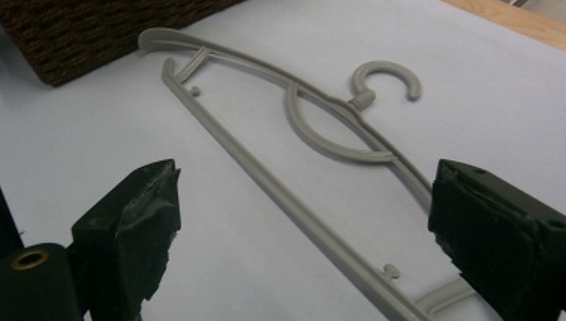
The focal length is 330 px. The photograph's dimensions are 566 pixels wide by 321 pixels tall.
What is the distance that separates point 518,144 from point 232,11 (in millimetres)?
331

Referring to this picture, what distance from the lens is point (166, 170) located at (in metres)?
0.088

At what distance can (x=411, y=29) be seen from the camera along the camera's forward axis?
0.374m

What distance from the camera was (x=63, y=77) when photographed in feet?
1.028

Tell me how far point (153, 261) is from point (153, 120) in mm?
238

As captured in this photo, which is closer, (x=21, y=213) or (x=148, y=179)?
(x=148, y=179)

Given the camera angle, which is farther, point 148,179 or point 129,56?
point 129,56

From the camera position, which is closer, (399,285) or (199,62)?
(399,285)

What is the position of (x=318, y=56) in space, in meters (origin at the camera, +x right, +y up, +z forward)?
(0.037, 0.109, 0.344)

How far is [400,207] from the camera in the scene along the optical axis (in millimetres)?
239

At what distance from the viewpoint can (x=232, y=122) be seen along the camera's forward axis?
289 millimetres

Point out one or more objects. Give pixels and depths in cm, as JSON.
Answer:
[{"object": "white table", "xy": [69, 147], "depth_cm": 27.3}]

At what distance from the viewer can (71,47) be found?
303mm

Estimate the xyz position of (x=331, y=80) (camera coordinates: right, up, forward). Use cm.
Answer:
(4.7, 7.9, 32.2)

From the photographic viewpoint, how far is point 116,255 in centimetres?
6.4

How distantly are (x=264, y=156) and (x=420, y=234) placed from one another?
129mm

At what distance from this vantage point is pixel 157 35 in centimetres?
33.6

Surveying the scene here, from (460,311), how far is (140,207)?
20.0cm
